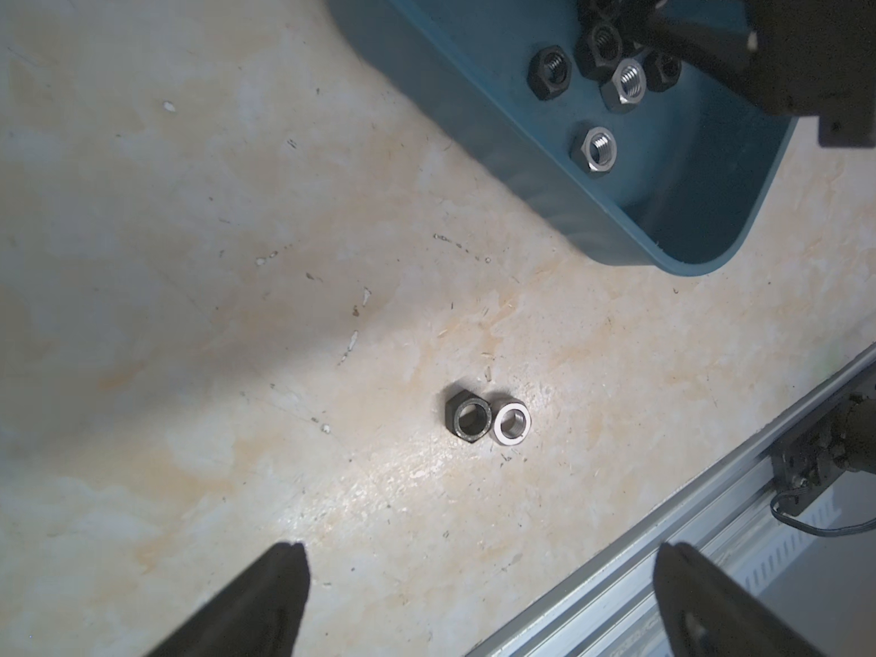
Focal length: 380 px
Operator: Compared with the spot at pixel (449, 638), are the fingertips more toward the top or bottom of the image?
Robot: top
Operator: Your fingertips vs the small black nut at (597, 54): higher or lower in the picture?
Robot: lower
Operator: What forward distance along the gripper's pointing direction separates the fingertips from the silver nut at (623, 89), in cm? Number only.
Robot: 21
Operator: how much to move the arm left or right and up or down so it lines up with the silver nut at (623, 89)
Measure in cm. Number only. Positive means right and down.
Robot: [9, -11]
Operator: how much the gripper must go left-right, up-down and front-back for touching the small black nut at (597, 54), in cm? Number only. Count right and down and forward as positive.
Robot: [7, -13, 19]
